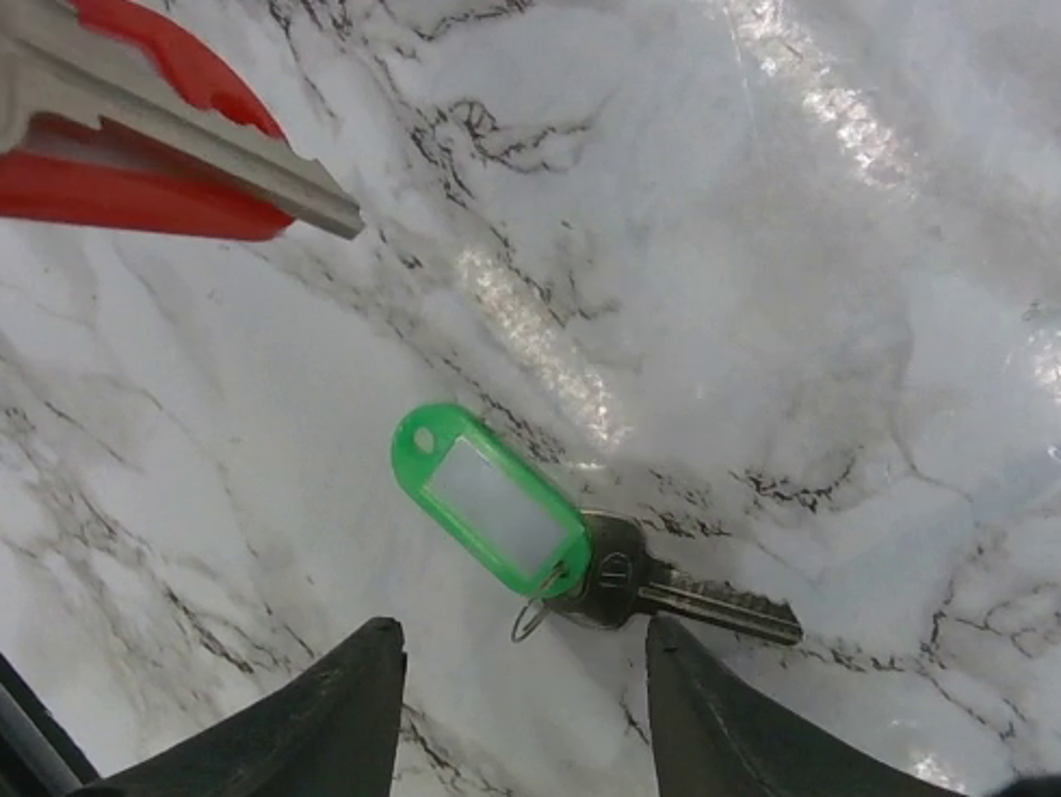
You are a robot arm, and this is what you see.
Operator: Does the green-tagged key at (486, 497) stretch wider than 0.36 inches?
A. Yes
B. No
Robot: A.
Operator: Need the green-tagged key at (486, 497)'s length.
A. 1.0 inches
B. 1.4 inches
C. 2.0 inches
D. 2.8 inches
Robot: C.
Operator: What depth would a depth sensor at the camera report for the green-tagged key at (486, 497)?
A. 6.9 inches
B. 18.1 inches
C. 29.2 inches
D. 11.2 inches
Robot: A.
